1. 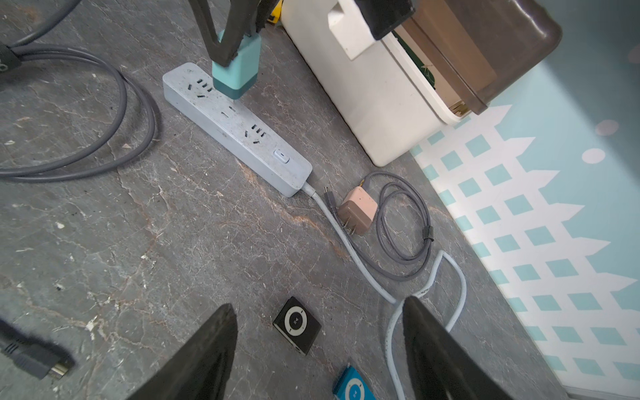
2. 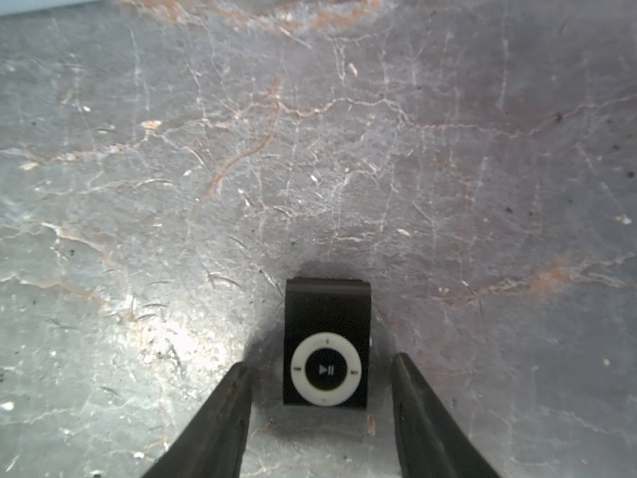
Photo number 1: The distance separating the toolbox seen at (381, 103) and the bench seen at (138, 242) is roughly 31.3 cm.
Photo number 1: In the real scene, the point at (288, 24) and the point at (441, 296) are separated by 47.9 cm, point to point.
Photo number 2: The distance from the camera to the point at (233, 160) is 9.5 cm.
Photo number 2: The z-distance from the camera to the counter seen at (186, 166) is 9.5 cm.
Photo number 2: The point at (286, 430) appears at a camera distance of 10.1 cm.
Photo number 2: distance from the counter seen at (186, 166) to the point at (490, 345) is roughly 12.5 cm
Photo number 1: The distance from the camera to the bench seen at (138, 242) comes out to 18.4 cm.
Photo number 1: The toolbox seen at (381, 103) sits 31.4 cm from the camera.
